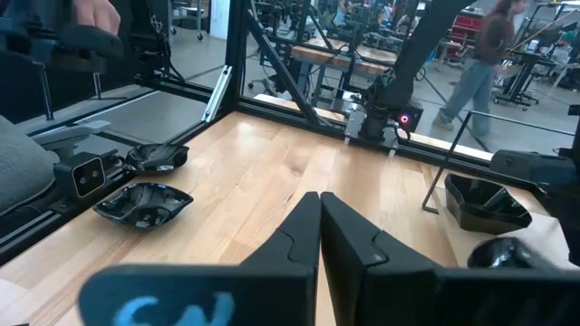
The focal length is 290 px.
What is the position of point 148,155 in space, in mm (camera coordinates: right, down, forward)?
(-200, -16, 438)

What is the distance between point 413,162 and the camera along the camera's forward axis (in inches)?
23.23

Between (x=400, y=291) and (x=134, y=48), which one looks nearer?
(x=400, y=291)

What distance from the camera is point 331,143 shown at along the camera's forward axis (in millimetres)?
622

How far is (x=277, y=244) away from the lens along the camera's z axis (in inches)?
2.72

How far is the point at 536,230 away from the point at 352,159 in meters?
0.288

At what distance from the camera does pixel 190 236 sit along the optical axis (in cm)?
33.7

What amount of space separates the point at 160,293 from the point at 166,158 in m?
0.427

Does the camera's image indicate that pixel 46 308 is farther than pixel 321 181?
No

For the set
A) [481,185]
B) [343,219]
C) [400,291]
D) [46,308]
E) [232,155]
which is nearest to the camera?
[400,291]

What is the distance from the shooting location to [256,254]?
2.59 inches

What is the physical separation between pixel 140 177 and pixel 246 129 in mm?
250

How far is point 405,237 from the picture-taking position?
387 millimetres

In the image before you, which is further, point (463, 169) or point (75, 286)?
point (463, 169)

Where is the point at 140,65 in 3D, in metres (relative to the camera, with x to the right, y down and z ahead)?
(-0.371, -0.257, 0.763)

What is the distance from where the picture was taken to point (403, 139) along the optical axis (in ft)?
2.079

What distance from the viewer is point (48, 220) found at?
1.044ft

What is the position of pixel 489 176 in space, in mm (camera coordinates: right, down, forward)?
(399, 20, 579)

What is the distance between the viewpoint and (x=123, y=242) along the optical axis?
1.044ft

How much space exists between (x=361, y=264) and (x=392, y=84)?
0.568 meters

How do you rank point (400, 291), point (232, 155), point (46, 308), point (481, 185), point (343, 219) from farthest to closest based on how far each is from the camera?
point (232, 155)
point (481, 185)
point (46, 308)
point (343, 219)
point (400, 291)

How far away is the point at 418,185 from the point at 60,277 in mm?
500

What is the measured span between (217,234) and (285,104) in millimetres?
473
